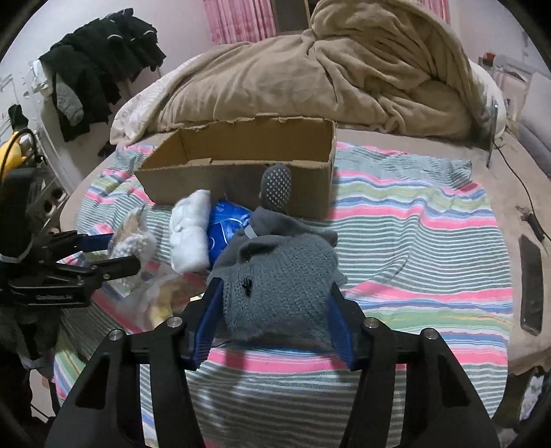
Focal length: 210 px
**Question:** Checking: how far is the crumpled tan blanket located at 327,75 from my camera right now? Round it. Spell it out.
**Answer:** fifteen inches

**Question:** How far apart, point to point, are the grey dotted sock located at 277,186 and the grey knitted garment located at 279,275? Round it. Spell it out.
**Answer:** three inches

**Question:** camera to the blue packet located at 225,231 longer than camera to the grey knitted garment located at 279,275? (yes/no)
**Answer:** yes

